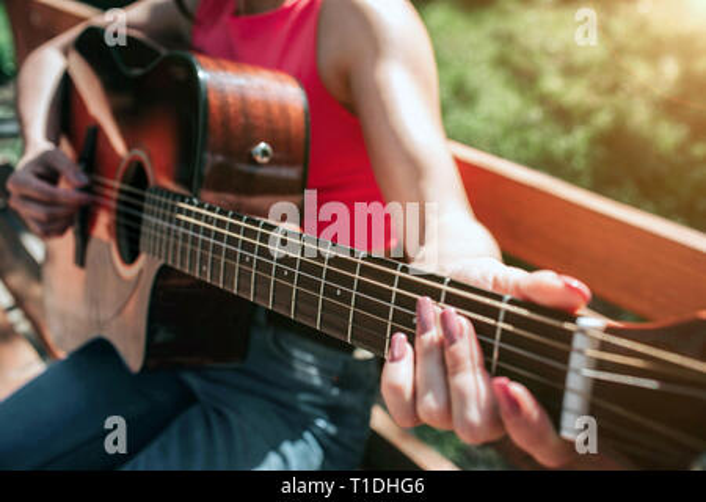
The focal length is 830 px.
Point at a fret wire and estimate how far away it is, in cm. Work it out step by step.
Position in the image: (393, 308)
Opposite edges: (385, 355), (399, 264)
Size in the image = √((399 - 385)² + (355 - 264)²) = 92 px
Real size ≈ 4.8 cm
Depth = focal length · real size / size in the image = 830 · 4.8 / 92 = 43.3 cm
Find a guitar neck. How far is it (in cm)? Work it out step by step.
Position in the image: (316, 276)
Opposite edges: (143, 226), (564, 330)
Size in the image = √((564 - 143)² + (330 - 226)²) = 434 px
Real size ≈ 25.2 cm
Depth = focal length · real size / size in the image = 830 · 25.2 / 434 = 48.2 cm
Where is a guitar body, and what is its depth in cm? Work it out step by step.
Position in the image: (176, 157)
Opposite edges: (126, 361), (201, 57)
Size in the image = √((201 - 126)² + (361 - 57)²) = 313 px
Real size ≈ 24.1 cm
Depth = focal length · real size / size in the image = 830 · 24.1 / 313 = 63.9 cm
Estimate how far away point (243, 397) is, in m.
0.637
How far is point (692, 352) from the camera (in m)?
0.348
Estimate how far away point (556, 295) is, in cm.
38.3
